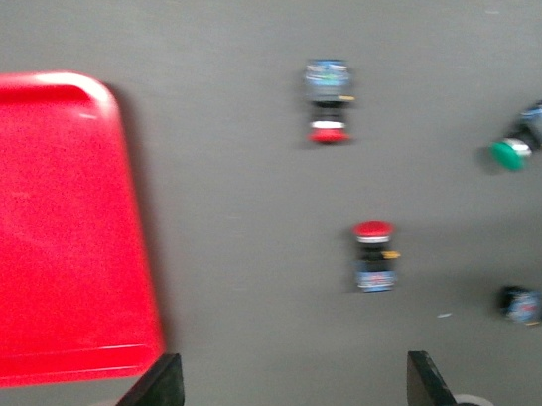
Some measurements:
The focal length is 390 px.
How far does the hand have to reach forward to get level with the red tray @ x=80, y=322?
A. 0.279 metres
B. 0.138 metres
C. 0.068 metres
A
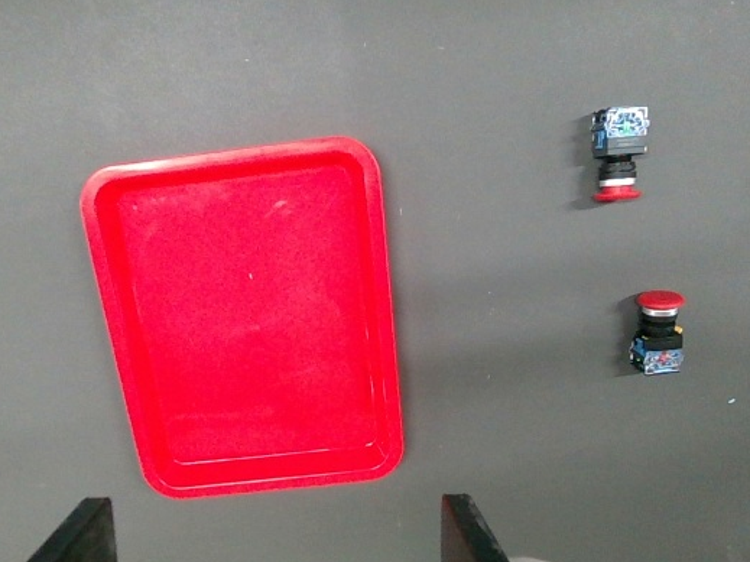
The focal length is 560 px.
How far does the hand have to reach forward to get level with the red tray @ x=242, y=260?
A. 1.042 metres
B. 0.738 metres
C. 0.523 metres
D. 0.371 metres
D
